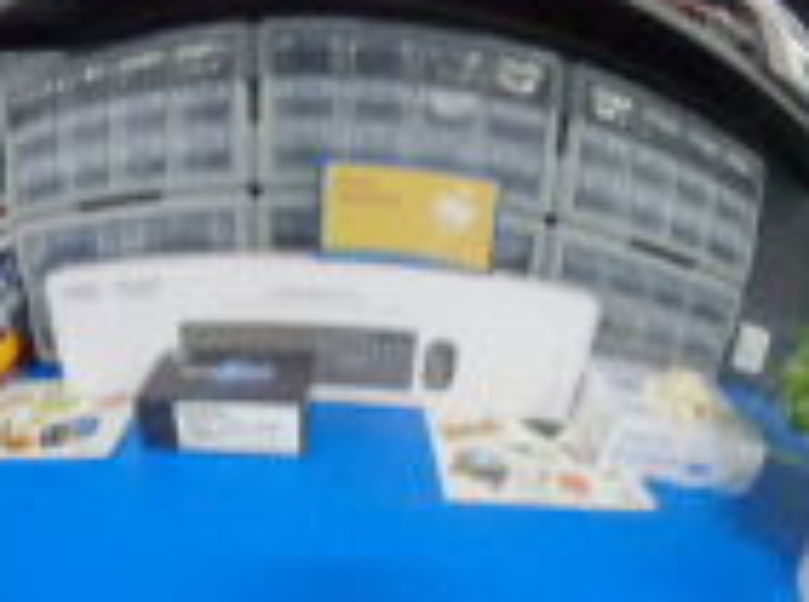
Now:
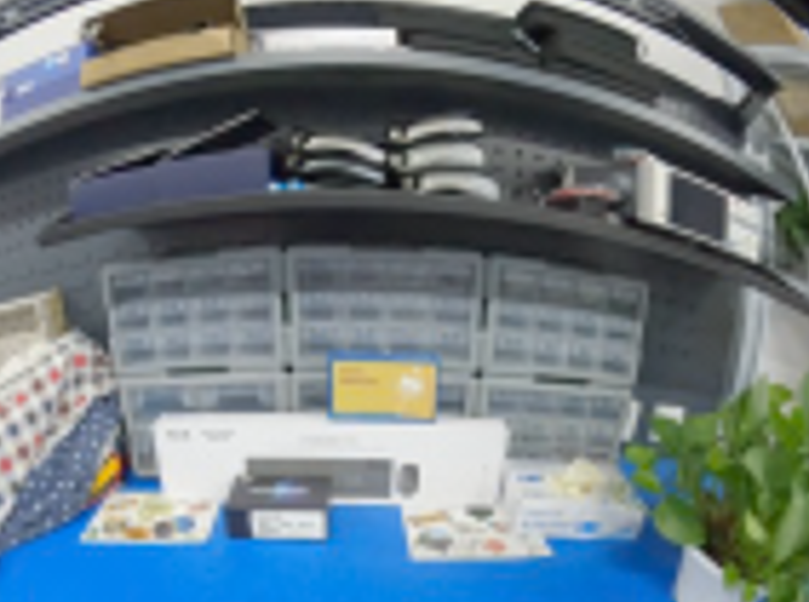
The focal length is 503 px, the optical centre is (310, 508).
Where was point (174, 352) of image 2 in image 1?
[89, 178]
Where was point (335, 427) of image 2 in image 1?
[325, 273]
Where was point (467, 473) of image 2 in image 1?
[531, 364]
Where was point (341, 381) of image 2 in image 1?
[338, 197]
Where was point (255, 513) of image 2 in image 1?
[183, 406]
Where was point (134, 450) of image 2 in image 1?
[36, 325]
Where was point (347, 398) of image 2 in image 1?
[346, 226]
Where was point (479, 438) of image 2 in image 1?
[553, 312]
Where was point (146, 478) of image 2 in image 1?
[50, 365]
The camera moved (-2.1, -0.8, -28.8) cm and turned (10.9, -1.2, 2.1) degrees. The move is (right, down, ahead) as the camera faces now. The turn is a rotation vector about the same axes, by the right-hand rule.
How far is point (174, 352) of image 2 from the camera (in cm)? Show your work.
Same point in image 1: (89, 178)
Lens distortion: too large to triangulate
Depth by eye ≈ 75.0 cm
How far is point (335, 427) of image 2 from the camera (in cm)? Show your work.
Same point in image 1: (325, 273)
Lens distortion: too large to triangulate
Depth by eye ≈ 71.9 cm
